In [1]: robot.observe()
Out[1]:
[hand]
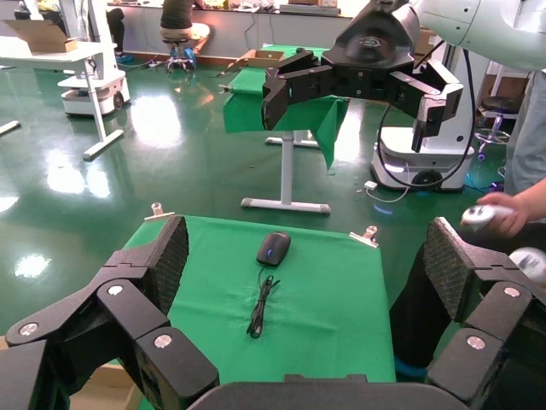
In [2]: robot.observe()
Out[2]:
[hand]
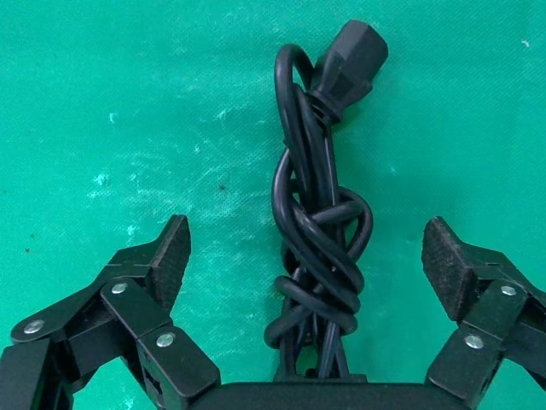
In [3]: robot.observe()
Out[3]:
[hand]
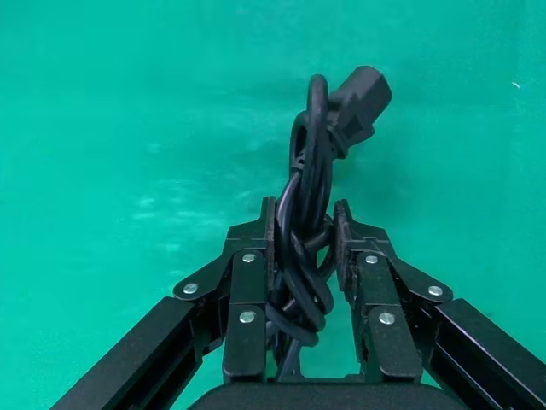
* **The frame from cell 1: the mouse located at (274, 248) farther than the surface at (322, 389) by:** 0.8 m
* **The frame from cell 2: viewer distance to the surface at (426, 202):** 0.2 m
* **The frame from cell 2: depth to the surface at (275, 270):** 0.2 m
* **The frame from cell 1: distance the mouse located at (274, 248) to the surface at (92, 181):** 2.1 m
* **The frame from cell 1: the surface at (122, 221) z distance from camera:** 2.2 m
